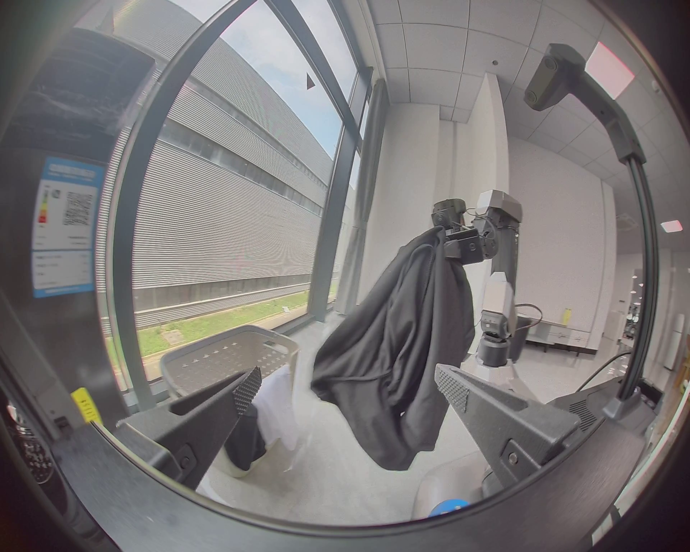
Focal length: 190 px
I wonder if the spot at pixel column 311, row 120 is further away from the camera than the spot at pixel column 398, row 114. Answer: nope
I wonder if the spot at pixel column 382, row 133 is further away from the camera than the spot at pixel column 318, row 202. Answer: yep
I wonder if the spot at pixel column 364, row 114 is further away from the camera than the spot at pixel column 274, row 212. Answer: yep
does the camera sit more than 2 feet from the spot at pixel column 371, row 163 Answer: yep
